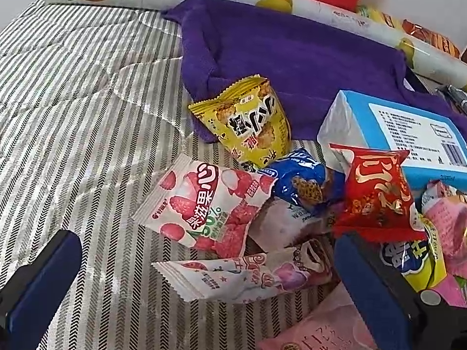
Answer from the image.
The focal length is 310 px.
[request] How far should the purple cloth seen at (308, 60) move left/right, up/down and forward/back, in the camera's frame, to reach where the yellow packet seen at (248, 120) is? Use centimetres. Round it. Count left and up and forward as positive. Format: JSON
[reply] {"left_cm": 10, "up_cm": -9, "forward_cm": -17}
[request] Is the yellow packet skinnier than 10 cm? Format: JSON
[reply] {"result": true}
